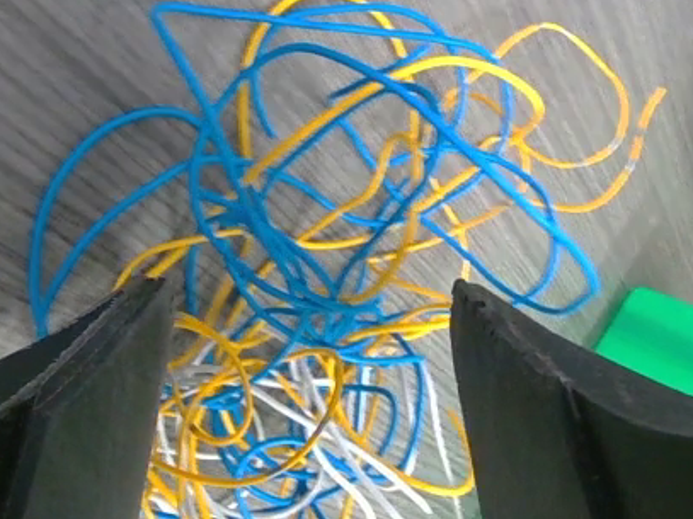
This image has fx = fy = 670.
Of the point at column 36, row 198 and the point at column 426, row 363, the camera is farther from the point at column 426, row 363.
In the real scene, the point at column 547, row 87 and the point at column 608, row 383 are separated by 0.179 metres, point to point.
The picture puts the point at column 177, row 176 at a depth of 0.159 metres.
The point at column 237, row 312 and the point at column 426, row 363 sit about 0.099 metres from each other.
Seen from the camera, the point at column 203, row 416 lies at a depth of 0.176 metres.
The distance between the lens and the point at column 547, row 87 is 0.246 metres.
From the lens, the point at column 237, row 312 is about 0.179 metres away.
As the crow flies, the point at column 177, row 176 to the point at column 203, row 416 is 0.063 metres.
